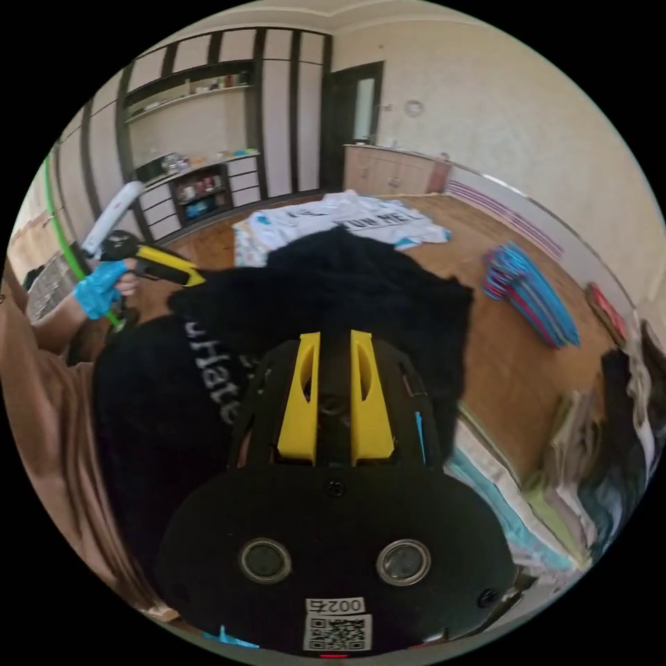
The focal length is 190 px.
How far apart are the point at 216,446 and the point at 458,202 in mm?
2601

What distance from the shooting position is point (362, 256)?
0.50 m

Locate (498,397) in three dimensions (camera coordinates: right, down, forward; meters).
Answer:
(0.366, 0.138, 0.326)

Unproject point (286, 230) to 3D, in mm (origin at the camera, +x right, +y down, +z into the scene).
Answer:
(-185, -401, 670)

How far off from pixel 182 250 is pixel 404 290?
2.92 meters

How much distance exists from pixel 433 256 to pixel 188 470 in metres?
0.87

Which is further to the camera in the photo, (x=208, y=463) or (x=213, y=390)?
(x=213, y=390)

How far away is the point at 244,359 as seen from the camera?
30.7 centimetres

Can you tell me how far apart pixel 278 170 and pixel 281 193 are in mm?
433

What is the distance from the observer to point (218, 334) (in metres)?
0.31

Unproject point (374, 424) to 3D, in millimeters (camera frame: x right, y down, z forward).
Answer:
(15, 33, 67)

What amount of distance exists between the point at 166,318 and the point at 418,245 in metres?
0.83

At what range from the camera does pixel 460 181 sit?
1.54m

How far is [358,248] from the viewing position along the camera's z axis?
522 mm

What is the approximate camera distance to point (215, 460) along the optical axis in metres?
0.18

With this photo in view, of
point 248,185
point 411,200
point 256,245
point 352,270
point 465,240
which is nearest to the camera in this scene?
point 352,270

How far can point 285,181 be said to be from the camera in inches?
107.22

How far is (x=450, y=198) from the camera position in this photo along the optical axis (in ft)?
5.27

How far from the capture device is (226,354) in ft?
0.97

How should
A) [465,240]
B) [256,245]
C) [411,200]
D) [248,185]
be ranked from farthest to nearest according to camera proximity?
[248,185], [411,200], [465,240], [256,245]

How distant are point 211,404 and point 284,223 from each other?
29.69 inches

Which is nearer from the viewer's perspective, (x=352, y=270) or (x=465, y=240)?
(x=352, y=270)

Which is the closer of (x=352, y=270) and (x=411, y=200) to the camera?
(x=352, y=270)
